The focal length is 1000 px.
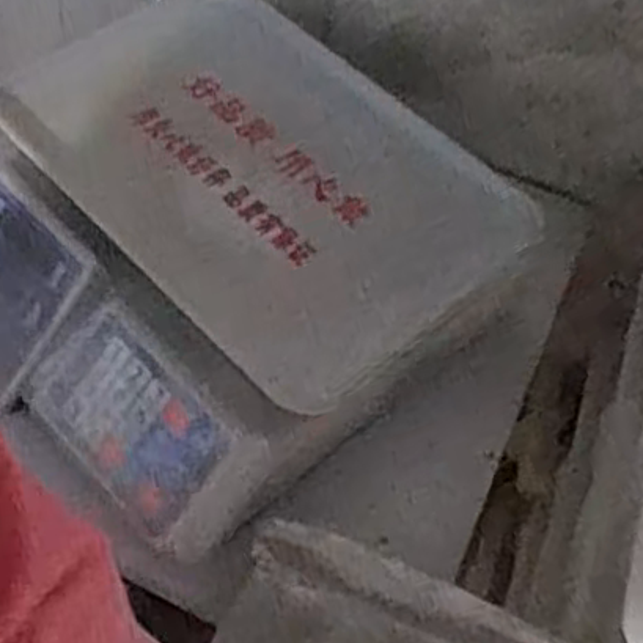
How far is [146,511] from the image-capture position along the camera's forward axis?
0.605 meters

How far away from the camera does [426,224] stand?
65.6cm

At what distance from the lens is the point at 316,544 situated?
56.8 centimetres

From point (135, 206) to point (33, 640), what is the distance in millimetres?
411

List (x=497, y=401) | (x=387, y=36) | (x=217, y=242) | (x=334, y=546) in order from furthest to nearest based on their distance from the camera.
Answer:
(x=387, y=36)
(x=497, y=401)
(x=217, y=242)
(x=334, y=546)

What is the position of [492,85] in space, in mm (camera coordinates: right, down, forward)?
(137, -191, 813)

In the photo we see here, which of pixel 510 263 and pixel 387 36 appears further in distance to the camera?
pixel 387 36

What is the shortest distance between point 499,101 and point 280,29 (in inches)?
7.90

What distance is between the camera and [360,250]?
2.138ft

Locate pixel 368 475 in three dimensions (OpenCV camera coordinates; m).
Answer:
(0.030, 0.103, 0.685)

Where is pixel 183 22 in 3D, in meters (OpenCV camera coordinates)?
(-0.107, -0.233, 0.756)

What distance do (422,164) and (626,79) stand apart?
216 mm

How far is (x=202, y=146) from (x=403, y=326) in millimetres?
183

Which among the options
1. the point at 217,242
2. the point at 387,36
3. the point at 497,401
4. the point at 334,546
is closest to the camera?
the point at 334,546

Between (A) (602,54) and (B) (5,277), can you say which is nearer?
(B) (5,277)

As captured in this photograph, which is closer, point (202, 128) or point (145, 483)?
point (145, 483)

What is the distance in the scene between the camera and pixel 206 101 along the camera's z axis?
0.706m

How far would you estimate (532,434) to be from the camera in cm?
99.1

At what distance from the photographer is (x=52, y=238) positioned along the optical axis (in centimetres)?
64.2

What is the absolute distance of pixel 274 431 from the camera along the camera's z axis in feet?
1.941

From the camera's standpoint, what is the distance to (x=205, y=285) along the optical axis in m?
0.629

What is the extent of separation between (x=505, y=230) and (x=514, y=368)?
0.118m

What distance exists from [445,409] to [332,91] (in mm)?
232
